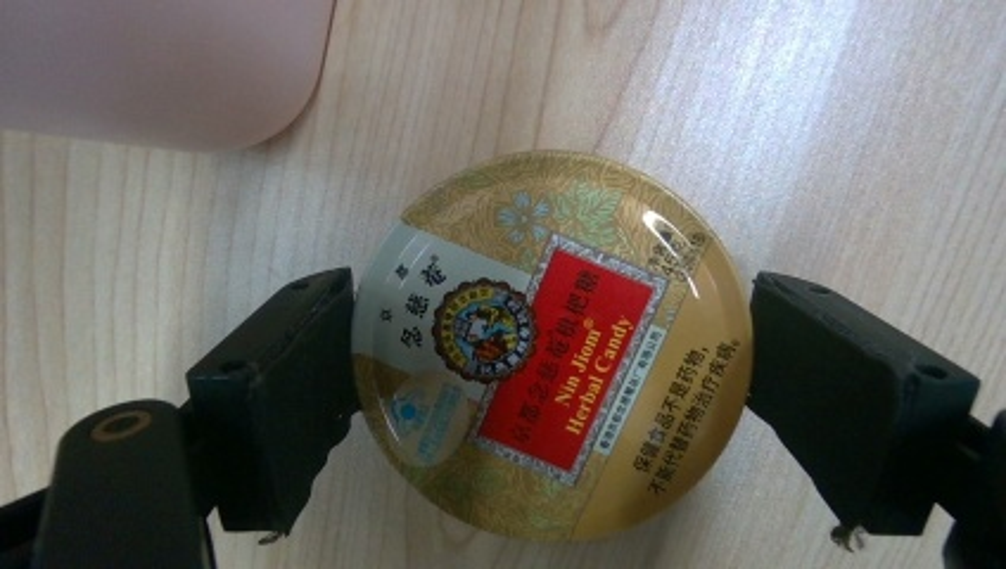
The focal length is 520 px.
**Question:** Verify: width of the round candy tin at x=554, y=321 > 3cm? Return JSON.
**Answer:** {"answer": true}

